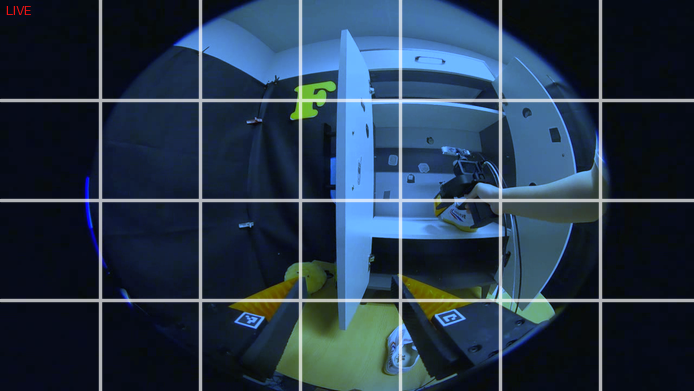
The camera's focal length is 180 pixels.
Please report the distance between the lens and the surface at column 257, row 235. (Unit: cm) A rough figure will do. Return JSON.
{"answer_cm": 95}
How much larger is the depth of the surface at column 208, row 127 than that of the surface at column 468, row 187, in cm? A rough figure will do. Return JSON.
{"answer_cm": 30}
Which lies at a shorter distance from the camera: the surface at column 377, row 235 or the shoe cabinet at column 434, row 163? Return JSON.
{"answer": "surface at column 377, row 235"}
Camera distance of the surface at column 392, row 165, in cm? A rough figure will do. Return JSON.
{"answer_cm": 72}
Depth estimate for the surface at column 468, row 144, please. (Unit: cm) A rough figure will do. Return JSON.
{"answer_cm": 60}
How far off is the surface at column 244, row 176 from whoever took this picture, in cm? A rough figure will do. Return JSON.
{"answer_cm": 89}
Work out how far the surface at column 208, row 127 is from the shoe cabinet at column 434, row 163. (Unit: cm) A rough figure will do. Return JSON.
{"answer_cm": 112}
